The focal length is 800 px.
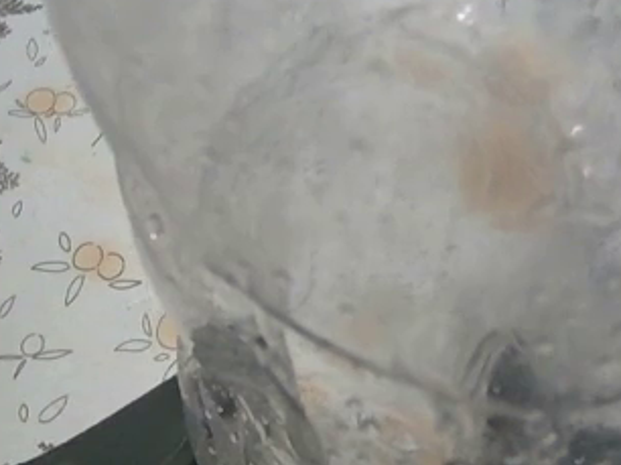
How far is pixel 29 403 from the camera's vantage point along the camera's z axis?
0.237 meters

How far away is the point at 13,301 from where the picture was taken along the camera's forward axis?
249mm

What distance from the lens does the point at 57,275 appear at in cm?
25.4

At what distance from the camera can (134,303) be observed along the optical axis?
252 millimetres

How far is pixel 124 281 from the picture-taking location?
0.834 feet

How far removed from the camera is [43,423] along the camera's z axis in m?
0.235

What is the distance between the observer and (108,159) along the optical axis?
0.271 meters

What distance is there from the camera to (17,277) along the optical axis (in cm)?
25.2
